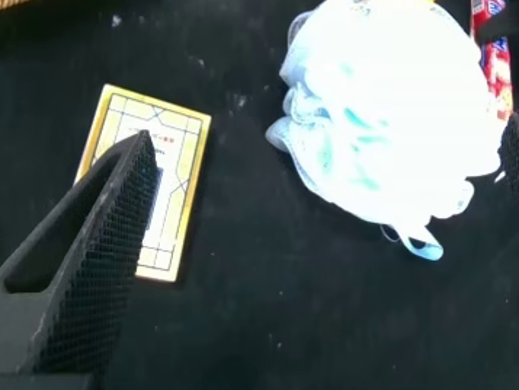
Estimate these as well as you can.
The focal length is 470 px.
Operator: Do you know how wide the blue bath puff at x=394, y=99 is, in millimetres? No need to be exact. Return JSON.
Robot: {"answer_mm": 150}
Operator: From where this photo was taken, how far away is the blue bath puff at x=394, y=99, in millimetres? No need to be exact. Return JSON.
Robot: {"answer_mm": 249}
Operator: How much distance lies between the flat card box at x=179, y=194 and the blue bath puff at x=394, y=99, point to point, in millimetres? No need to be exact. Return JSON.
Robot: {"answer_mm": 129}
